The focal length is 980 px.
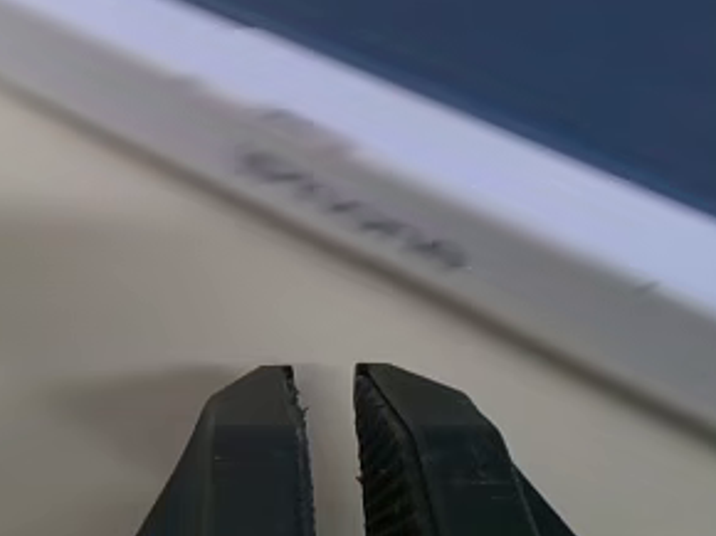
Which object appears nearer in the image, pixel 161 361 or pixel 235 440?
pixel 235 440

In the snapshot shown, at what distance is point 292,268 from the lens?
0.353 feet

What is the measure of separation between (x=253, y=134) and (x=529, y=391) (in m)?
0.040

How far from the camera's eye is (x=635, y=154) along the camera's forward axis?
0.090 m

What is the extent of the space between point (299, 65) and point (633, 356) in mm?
41

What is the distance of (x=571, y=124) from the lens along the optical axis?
90 millimetres

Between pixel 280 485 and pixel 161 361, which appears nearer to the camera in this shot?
pixel 280 485

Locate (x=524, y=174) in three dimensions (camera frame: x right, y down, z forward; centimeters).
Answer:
(1.4, -0.8, 8.8)

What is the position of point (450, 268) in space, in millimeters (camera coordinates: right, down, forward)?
(9, 0, 97)

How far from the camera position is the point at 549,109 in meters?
0.091

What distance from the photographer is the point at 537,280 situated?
92mm

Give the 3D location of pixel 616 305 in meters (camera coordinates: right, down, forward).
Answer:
(0.022, 0.003, 0.089)

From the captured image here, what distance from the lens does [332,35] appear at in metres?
0.093

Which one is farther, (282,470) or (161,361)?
(161,361)

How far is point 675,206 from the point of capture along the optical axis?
8.8 cm

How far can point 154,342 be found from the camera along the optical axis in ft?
0.351

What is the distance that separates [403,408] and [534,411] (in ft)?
0.096

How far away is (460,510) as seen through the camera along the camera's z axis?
7.1 cm

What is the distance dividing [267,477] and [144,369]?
0.125 ft

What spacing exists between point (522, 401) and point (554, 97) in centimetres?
3.3
